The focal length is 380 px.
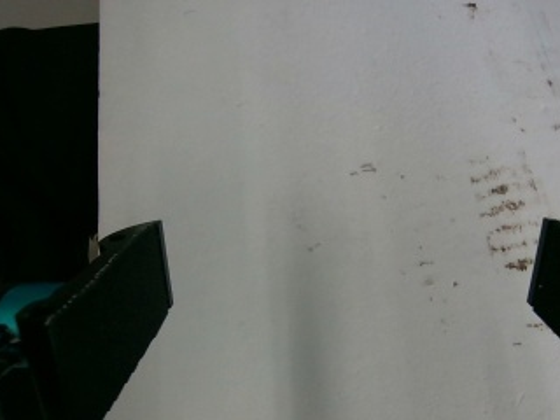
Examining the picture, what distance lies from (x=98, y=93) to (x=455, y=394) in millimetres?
280

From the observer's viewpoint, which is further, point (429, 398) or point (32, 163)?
point (32, 163)

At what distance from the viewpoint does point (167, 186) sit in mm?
235

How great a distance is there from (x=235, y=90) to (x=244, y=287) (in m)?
0.126

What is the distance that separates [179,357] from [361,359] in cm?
9.7

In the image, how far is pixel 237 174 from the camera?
234 millimetres

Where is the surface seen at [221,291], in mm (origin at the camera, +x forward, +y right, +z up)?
(215, -32, -45)

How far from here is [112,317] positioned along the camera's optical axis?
7.6cm

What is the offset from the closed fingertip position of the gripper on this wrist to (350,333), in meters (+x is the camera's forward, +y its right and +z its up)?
(0.093, 0.022, -0.061)

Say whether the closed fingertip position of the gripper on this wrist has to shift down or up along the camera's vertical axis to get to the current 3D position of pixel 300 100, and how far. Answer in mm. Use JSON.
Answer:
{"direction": "up", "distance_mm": 77}

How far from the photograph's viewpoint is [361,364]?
0.200 meters

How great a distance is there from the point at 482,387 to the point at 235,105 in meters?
0.216

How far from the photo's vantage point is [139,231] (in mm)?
88

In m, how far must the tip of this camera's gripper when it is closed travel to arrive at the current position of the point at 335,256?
0.108

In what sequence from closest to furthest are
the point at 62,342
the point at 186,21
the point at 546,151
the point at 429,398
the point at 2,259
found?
the point at 62,342 → the point at 429,398 → the point at 546,151 → the point at 186,21 → the point at 2,259

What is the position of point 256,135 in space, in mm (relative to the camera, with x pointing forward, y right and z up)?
(239, -14, 47)

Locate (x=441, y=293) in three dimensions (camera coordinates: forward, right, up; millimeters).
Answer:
(207, 91, -47)

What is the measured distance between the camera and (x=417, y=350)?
19.9cm

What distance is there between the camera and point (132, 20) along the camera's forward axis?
26.9 centimetres

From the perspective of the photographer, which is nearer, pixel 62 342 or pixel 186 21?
pixel 62 342

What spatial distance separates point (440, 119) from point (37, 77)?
1.109 feet

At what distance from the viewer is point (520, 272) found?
20.7cm

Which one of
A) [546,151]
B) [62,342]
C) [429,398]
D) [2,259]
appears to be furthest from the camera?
[2,259]

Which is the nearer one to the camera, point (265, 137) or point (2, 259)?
point (265, 137)

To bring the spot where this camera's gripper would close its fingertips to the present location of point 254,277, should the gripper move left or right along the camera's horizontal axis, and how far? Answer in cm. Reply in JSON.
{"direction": "left", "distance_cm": 3.1}

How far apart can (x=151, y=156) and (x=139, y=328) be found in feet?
0.568

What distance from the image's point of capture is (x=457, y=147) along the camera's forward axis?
0.229 m
